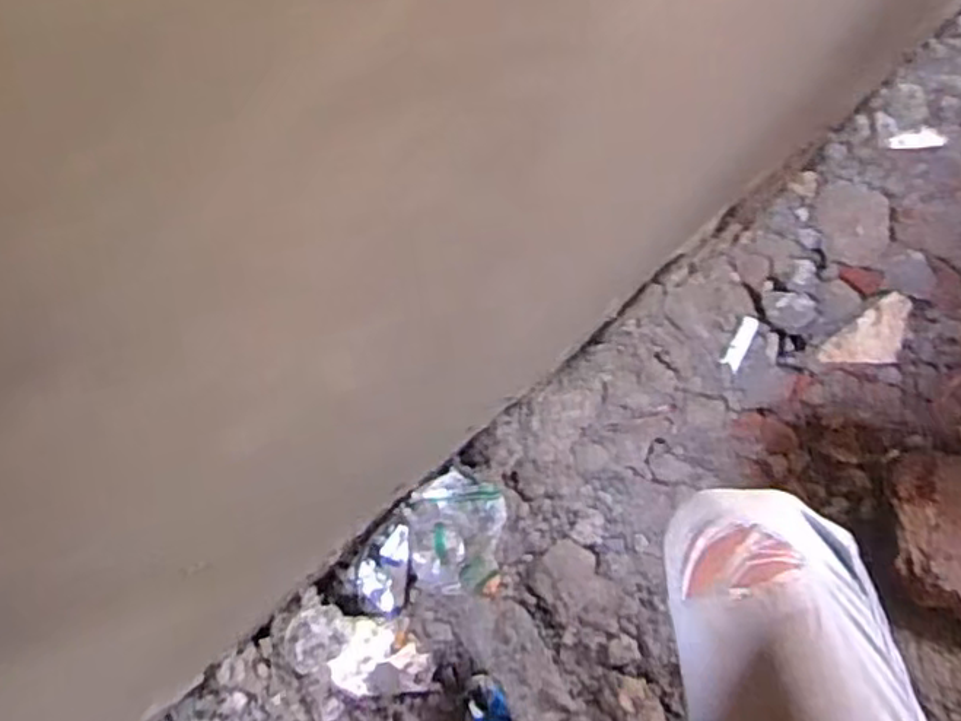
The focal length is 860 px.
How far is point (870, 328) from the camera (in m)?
0.969
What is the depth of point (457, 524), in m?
0.890
